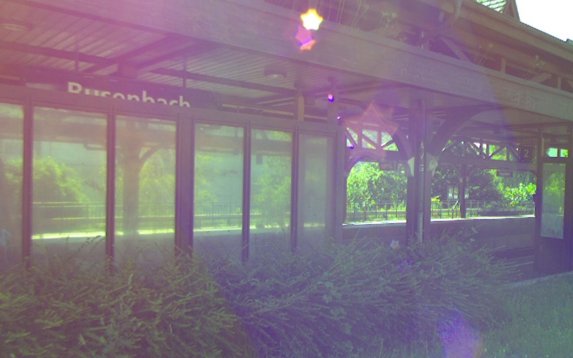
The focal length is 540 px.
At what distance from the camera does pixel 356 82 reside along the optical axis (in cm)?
665

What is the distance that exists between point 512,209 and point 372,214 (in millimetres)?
13641

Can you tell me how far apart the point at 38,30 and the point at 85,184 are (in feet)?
4.72

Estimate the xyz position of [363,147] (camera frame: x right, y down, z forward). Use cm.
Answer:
(361, -141, 2482)

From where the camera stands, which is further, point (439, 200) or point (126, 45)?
point (439, 200)

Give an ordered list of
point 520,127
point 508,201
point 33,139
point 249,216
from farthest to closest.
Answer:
point 508,201 → point 520,127 → point 249,216 → point 33,139

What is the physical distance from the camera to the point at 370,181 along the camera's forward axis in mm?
37796

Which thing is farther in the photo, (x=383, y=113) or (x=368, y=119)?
(x=368, y=119)

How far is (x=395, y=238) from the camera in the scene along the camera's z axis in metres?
5.95

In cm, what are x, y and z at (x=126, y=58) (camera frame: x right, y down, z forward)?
(-163, -120, 597)

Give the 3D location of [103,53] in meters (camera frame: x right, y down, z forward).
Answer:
(-1.80, -1.21, 5.81)

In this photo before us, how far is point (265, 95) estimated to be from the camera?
27.0 feet

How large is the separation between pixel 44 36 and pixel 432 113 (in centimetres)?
600

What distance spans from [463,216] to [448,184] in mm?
7262

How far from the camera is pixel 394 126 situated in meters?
8.70

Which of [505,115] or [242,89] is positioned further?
[505,115]

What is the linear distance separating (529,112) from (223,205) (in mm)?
6004

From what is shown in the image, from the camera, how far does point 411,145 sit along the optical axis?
8.95 meters

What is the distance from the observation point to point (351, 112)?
979 cm

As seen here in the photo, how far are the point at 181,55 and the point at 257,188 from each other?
1.78 meters

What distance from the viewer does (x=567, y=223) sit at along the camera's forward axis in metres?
9.92

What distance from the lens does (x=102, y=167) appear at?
186 inches

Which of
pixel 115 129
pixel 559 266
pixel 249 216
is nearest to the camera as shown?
pixel 115 129
